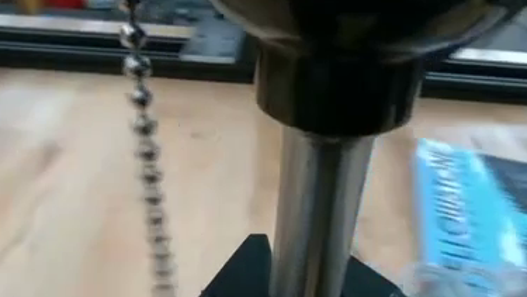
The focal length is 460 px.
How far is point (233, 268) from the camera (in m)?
0.09
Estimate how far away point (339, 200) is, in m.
0.07
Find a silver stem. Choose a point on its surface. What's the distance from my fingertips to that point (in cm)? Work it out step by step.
Where the fingertips would meet: at (292, 259), depth ≈ 11.0 cm
Silver stem: at (325, 162), depth ≈ 6.3 cm
Forward = object depth - fingertip depth = 6.3 - 11.0 = -4.7 cm
Right of the fingertips ≈ 0.0 cm
Down from the fingertips ≈ -2.1 cm
Total distance = √(forward² + right² + down²) = √((-4.7)² + 0.0² + (-2.1)²) = 5.1 cm
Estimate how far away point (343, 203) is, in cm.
6.6
